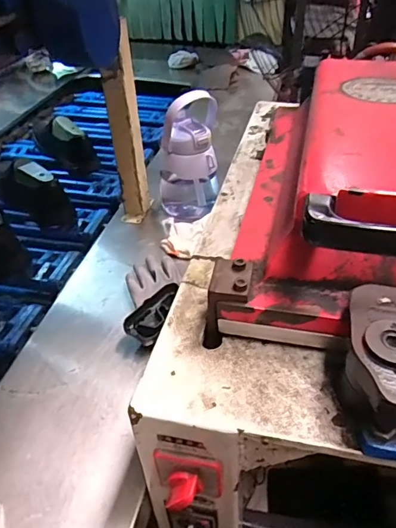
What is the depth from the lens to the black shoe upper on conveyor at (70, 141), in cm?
107.7
